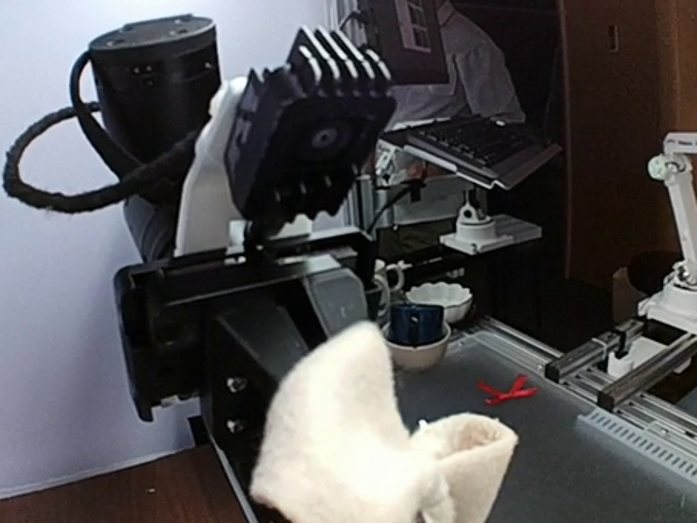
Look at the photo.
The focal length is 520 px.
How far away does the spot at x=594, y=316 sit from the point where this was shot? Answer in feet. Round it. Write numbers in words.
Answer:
Eight feet.
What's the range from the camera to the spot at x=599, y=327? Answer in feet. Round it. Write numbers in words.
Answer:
Eight feet.
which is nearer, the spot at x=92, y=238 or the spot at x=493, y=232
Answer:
The spot at x=92, y=238.
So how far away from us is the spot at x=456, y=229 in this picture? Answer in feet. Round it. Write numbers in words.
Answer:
Five feet.
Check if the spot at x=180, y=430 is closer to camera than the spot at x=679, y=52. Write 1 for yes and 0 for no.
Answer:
1
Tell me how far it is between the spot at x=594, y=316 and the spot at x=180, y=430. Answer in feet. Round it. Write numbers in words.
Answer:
Eight feet.
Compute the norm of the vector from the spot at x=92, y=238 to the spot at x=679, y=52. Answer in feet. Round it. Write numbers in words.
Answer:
Eight feet.
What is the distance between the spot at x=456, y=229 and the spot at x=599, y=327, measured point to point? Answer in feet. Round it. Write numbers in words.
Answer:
Four feet.
